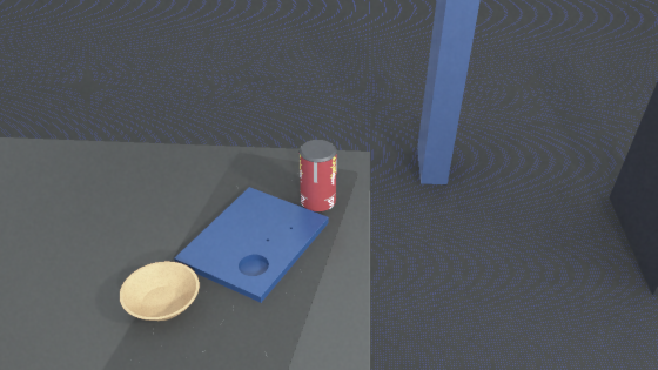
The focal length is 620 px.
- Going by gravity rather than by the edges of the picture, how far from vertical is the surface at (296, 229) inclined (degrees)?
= 90
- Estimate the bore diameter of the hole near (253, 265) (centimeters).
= 5.0
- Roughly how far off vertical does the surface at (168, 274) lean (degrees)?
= 37
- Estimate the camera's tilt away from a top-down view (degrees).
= 51
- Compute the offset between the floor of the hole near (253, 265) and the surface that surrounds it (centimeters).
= 1.3
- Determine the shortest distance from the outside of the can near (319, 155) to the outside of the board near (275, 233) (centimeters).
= 0.9
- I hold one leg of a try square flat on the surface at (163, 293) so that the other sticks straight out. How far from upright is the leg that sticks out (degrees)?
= 1
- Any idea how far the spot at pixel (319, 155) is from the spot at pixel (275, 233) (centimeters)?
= 15.5
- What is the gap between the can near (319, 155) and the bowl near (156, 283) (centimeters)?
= 25.6
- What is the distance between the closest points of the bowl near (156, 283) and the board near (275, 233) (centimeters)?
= 2.6
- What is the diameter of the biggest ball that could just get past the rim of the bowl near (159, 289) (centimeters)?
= 11.1
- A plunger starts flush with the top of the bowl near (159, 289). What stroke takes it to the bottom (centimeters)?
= 3.0
